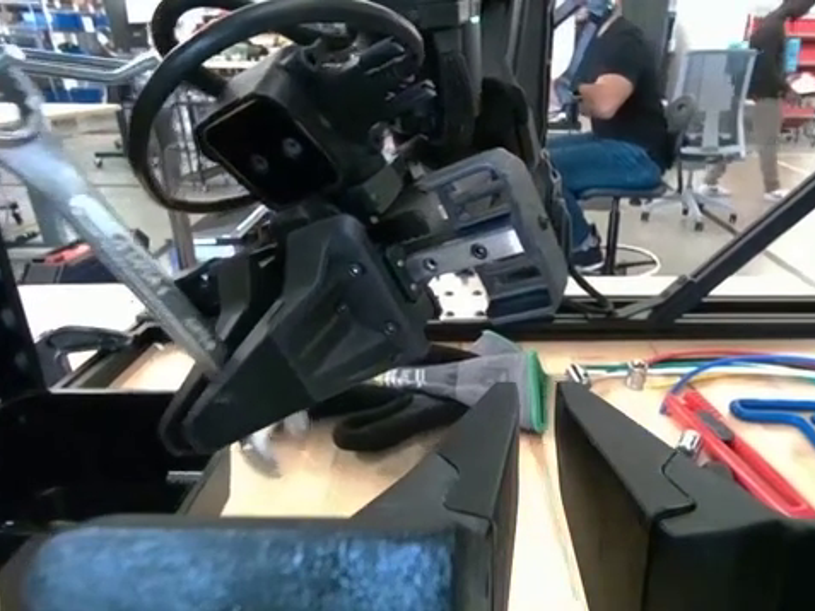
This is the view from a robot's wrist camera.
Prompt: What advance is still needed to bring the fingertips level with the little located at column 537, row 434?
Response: Approx. 10.5 in

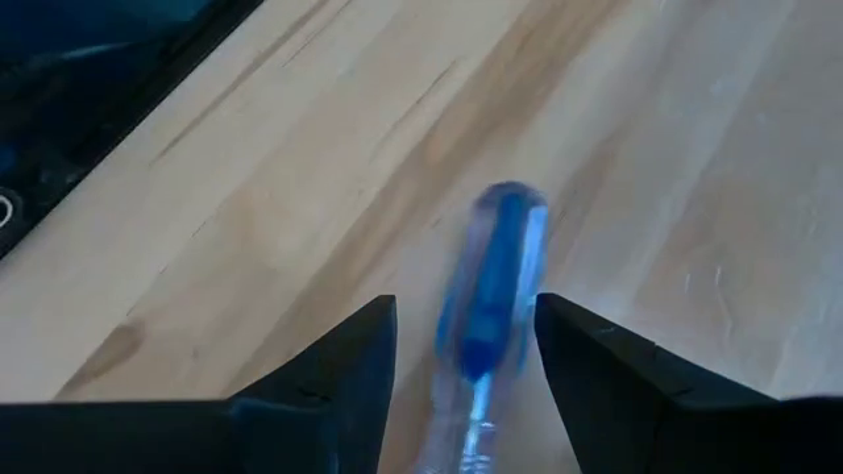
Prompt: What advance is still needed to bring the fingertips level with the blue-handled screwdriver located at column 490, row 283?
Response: Approx. 0.9 in

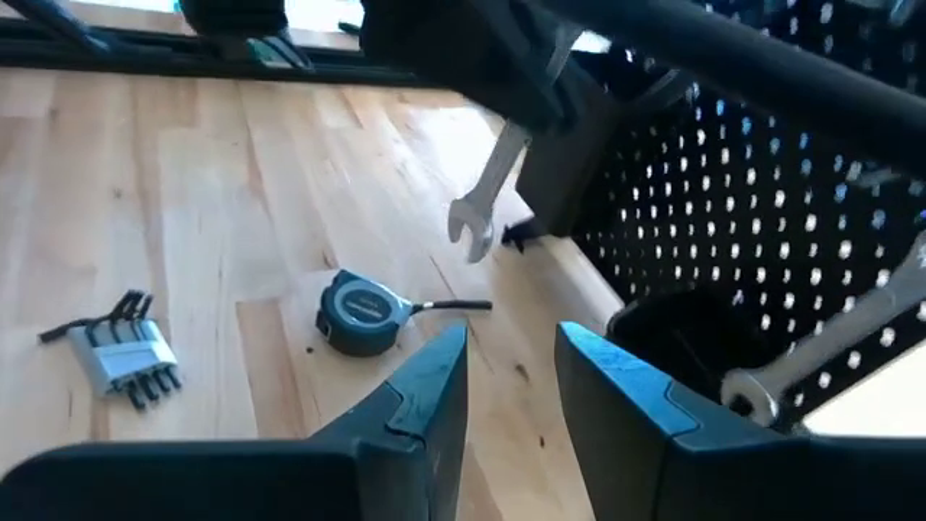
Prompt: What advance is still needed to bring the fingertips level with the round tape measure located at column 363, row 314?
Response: Approx. 8.4 in

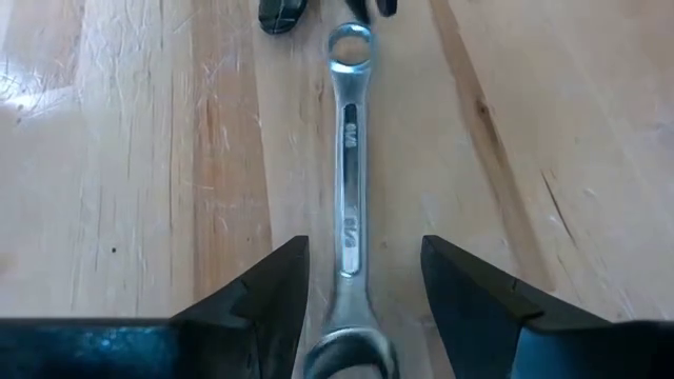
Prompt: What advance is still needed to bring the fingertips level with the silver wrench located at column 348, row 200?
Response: Approx. 0.6 in

